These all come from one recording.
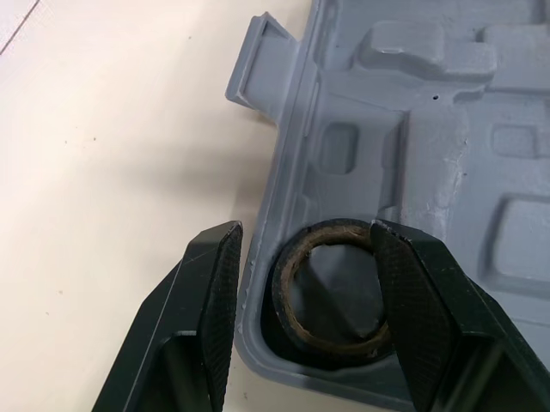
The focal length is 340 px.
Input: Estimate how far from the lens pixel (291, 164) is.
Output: Approximately 117 millimetres.
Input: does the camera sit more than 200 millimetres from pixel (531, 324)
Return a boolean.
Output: False
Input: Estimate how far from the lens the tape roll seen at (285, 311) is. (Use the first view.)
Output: Approximately 97 millimetres.
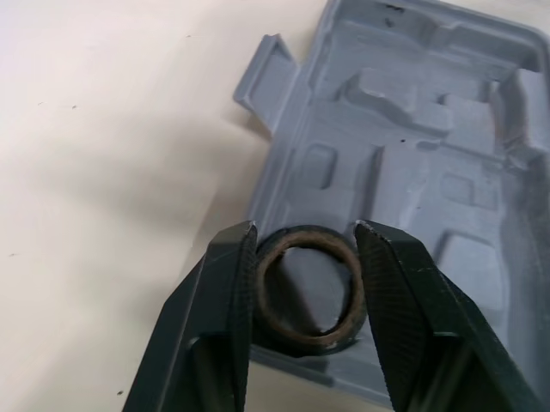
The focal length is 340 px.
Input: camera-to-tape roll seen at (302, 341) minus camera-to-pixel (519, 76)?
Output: Approximately -66 millimetres.
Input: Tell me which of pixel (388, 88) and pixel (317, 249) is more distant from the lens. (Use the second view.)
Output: Pixel (388, 88).
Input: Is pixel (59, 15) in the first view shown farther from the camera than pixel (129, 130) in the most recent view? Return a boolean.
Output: True
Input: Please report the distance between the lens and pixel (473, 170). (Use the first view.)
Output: Approximately 115 millimetres.
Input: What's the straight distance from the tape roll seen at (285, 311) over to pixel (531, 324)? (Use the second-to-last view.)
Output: Approximately 70 millimetres.
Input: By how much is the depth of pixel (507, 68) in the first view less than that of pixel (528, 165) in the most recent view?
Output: 22 millimetres.
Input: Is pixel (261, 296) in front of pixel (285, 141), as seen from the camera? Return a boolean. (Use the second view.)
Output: True
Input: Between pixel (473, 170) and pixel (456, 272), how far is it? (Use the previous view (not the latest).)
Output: Approximately 60 millimetres.
